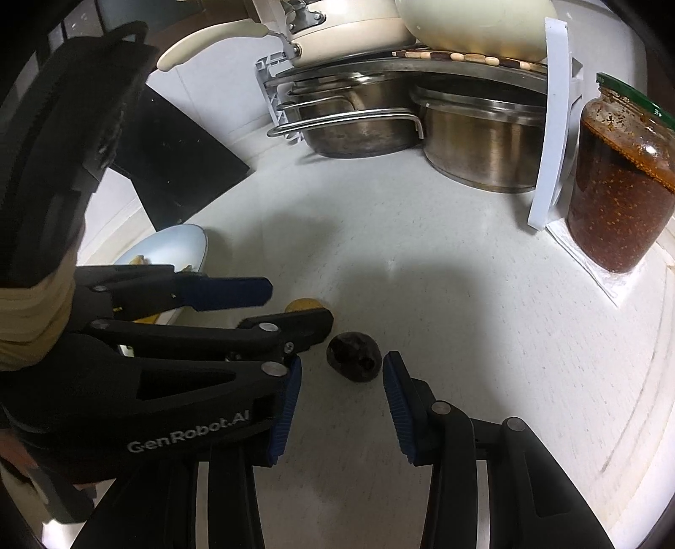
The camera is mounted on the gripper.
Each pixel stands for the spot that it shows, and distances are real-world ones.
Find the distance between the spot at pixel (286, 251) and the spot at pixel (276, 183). About 14.4 cm, straight-line.
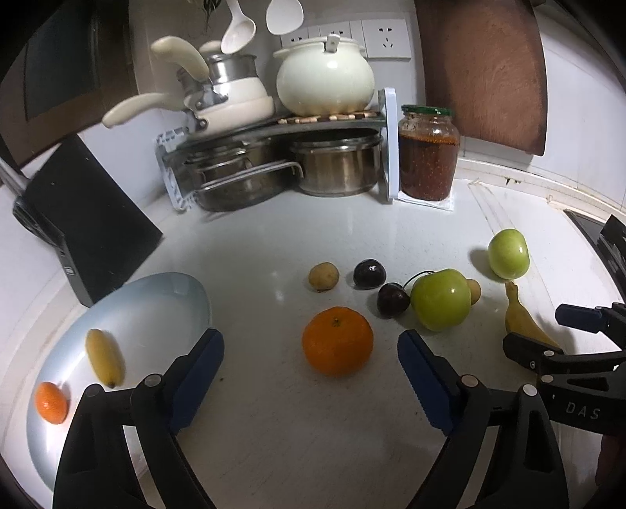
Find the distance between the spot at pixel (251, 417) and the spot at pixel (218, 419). About 2.6 cm, straight-line.
